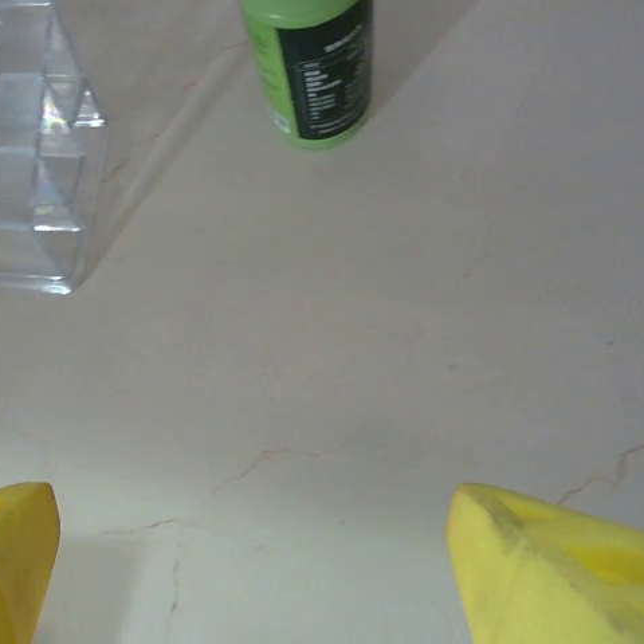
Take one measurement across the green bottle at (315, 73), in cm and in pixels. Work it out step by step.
Physical span ≈ 4.8 cm
Opposite edges: (259, 73), (372, 73)
Apparent span = 372 − 259 = 113 px
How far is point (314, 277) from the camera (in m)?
0.243
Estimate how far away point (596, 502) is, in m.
0.201
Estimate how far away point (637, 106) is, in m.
0.229
